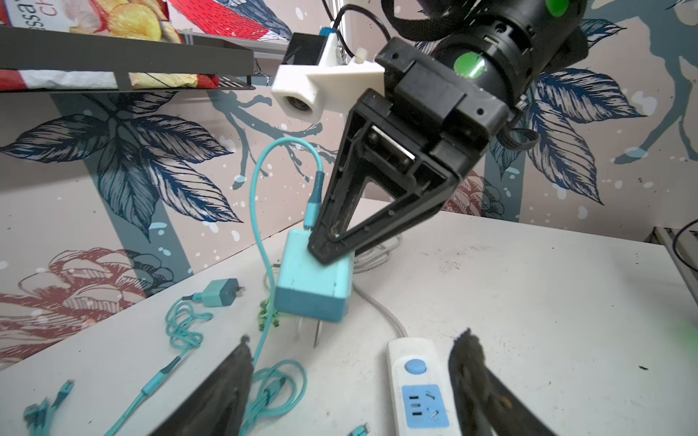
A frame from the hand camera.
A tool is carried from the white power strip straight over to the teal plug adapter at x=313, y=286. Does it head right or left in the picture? left
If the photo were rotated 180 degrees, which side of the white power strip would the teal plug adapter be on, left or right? right
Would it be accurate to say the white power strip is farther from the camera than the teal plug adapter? yes
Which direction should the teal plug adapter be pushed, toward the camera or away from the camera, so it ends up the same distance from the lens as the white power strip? away from the camera
